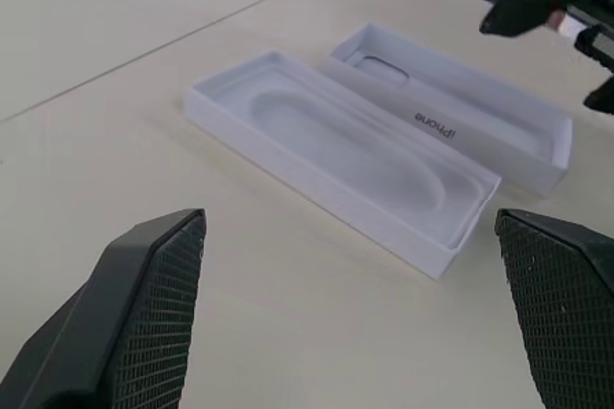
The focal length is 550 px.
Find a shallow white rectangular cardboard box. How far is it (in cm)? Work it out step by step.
Pixel: (402, 187)
Edges: (221, 74), (471, 230)
Size in the image = √((471 - 221)² + (230 - 74)²) = 295 px
Physical size ≈ 17.3 cm
Distance = focal length · physical size / size in the image = 550 · 17.3 / 295 = 32.3 cm
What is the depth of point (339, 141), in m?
0.332
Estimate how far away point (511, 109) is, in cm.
42.4
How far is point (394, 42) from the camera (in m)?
0.435
